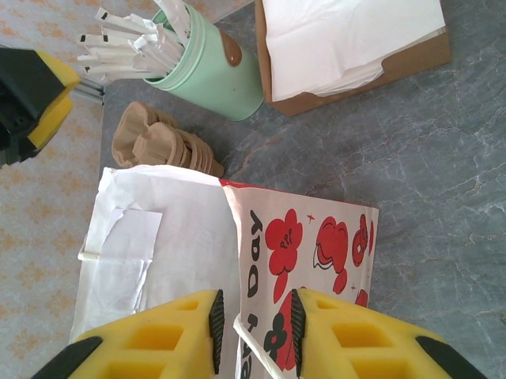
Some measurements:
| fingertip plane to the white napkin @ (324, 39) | 345 mm. |
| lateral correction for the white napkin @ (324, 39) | Right. |
